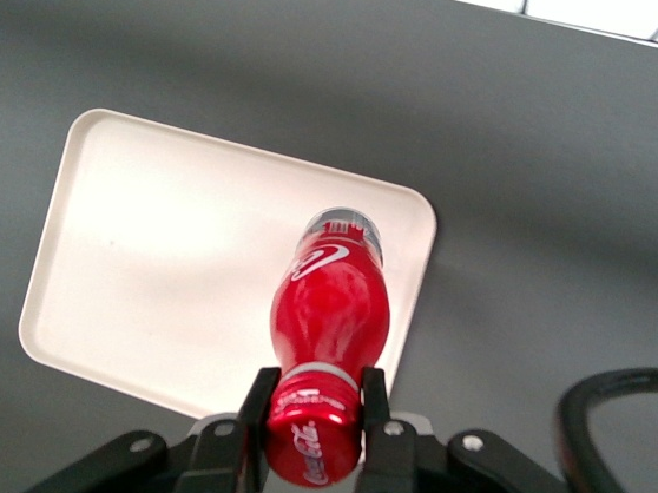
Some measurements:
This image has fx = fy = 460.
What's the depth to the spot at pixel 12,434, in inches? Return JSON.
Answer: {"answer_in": 19.0}
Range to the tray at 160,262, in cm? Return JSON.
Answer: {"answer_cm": 46.2}
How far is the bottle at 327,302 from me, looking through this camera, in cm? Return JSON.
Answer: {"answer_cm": 17.3}
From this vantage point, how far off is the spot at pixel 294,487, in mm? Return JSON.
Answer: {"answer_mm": 442}
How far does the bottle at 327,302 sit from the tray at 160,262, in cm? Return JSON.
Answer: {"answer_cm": 33.4}
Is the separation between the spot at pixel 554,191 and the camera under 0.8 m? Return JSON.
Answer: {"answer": true}
